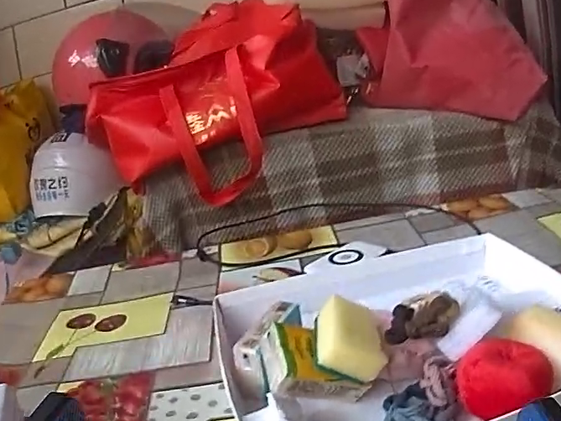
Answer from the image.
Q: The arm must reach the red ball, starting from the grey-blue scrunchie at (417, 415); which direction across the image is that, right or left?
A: right
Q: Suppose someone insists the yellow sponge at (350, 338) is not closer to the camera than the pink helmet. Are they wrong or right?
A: wrong
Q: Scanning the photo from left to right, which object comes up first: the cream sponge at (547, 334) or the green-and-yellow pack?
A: the green-and-yellow pack
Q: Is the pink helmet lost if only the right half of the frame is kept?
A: yes
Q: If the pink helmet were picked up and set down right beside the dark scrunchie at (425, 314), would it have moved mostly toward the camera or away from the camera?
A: toward the camera
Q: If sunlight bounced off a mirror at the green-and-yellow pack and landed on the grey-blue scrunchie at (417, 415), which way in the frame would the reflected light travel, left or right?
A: right
